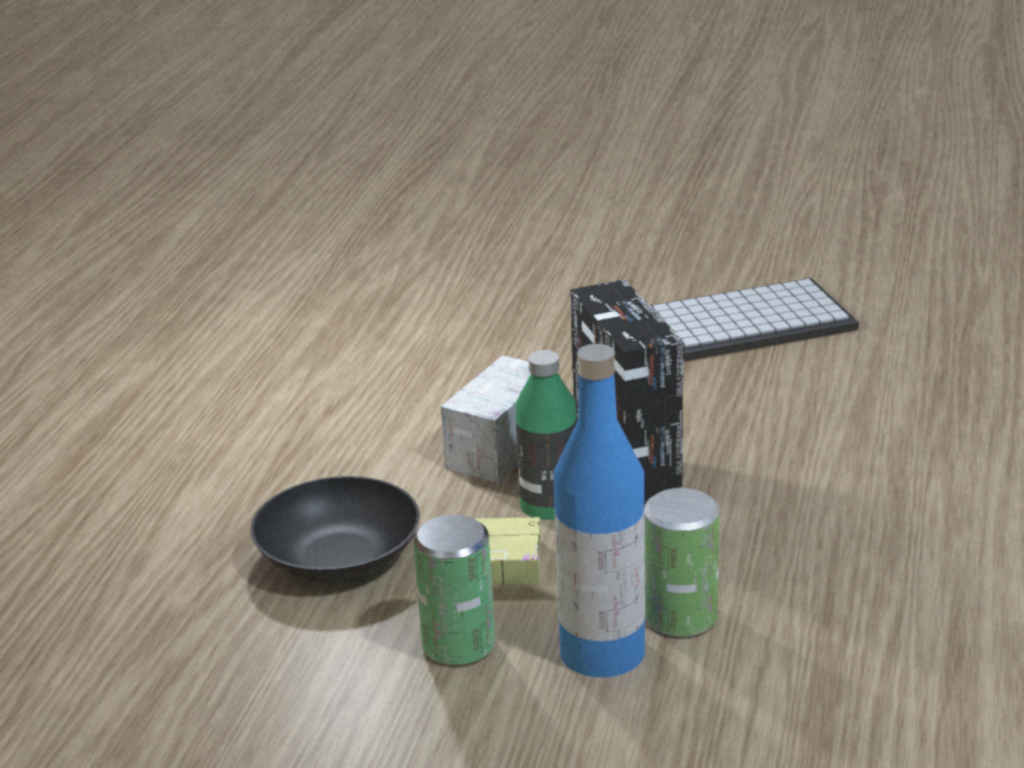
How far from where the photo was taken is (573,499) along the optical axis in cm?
144.9

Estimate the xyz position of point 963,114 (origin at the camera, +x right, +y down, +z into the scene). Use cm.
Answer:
(69.8, -41.6, 270.4)

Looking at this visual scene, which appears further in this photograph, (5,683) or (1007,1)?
(1007,1)

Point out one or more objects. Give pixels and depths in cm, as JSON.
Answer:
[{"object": "box", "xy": [485, 422], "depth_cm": 178.8}, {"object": "bottle", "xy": [542, 432], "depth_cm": 170.4}]

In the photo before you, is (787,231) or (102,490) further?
(787,231)

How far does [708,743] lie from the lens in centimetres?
144.7

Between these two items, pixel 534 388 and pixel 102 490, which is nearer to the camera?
pixel 534 388

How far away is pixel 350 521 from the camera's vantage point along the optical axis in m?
1.75

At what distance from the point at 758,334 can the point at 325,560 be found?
63.4 centimetres

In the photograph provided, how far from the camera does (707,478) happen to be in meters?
1.81

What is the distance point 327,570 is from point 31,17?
2.11 m

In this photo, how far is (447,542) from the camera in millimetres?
1506

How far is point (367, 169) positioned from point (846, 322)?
0.85 meters

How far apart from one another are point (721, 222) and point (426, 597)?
101.5 centimetres

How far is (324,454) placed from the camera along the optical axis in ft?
6.18

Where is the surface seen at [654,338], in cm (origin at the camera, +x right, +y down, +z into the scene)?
(13.4, -4.3, 164.8)

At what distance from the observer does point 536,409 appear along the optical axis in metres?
1.70

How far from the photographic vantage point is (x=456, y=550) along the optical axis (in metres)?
1.50
